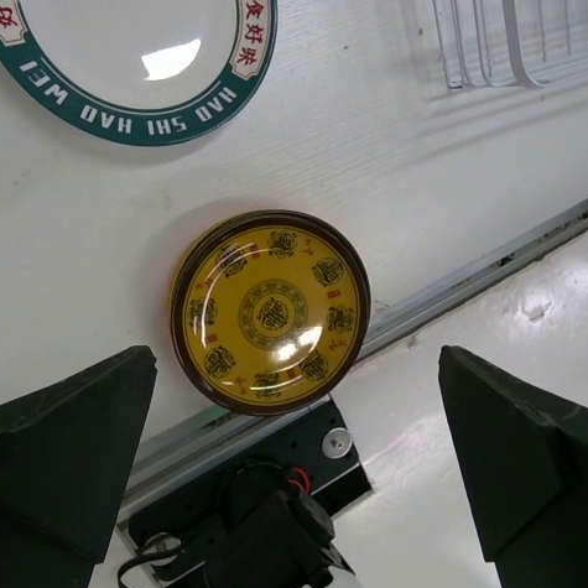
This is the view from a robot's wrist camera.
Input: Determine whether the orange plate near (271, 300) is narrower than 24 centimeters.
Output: Yes
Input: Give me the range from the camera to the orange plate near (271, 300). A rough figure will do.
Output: 37 centimeters
